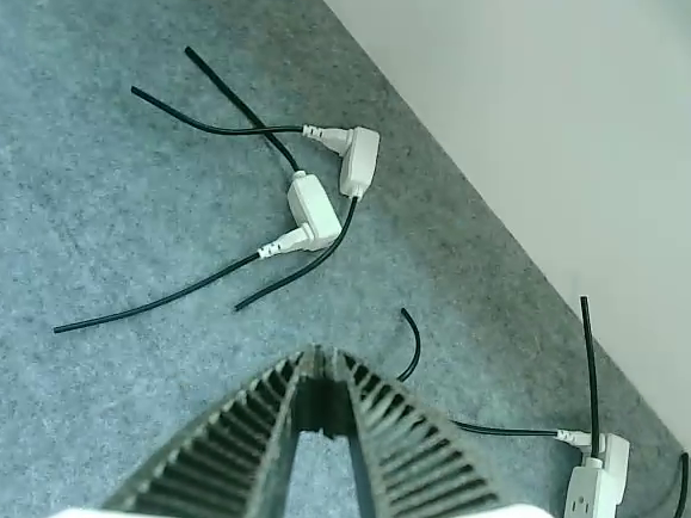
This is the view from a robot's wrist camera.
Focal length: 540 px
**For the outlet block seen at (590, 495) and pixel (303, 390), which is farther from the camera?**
the outlet block seen at (590, 495)

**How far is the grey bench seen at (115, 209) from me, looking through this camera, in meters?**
0.358 meters

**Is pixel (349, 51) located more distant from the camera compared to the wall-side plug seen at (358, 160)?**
yes

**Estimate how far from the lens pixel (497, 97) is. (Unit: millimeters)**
417 millimeters

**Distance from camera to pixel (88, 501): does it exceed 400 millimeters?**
no

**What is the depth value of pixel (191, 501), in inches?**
3.3 inches

